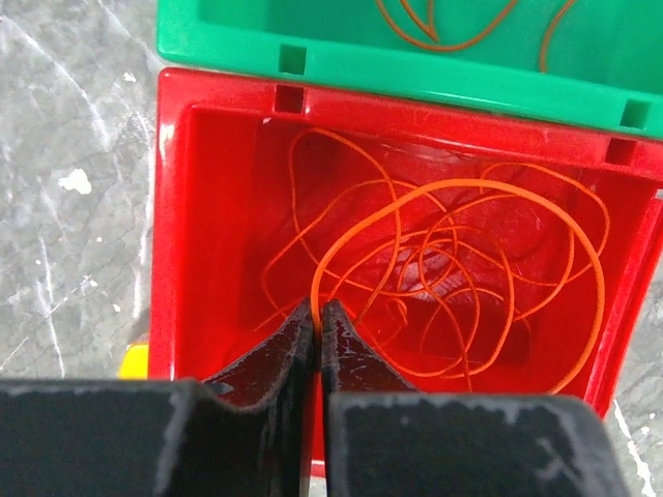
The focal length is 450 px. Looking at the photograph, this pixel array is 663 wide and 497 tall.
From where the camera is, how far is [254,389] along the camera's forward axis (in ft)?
0.241

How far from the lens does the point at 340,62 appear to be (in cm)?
11.3

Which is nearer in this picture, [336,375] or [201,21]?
[336,375]

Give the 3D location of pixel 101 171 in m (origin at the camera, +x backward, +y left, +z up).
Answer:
(-0.203, 0.104, 0.035)

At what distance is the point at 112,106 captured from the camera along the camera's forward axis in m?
0.195

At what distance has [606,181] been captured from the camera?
0.169 meters

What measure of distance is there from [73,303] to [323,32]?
0.567ft

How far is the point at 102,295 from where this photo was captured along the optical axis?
218 millimetres

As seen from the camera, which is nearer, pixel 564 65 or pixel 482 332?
pixel 564 65

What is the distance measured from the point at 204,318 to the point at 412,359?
0.334ft

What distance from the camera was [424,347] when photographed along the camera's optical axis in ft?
0.701

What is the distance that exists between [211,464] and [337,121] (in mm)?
94

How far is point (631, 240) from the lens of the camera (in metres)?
0.159

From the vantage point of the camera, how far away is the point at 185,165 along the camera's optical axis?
4.83 inches

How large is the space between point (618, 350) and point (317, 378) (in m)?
0.134

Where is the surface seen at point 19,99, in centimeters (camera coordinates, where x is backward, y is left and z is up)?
(-19.6, 13.6, 6.5)

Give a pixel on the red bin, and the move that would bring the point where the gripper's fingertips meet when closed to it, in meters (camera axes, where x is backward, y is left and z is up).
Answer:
(167, 207), offset (0.024, 0.043, 0.030)

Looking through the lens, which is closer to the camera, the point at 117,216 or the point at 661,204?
the point at 661,204
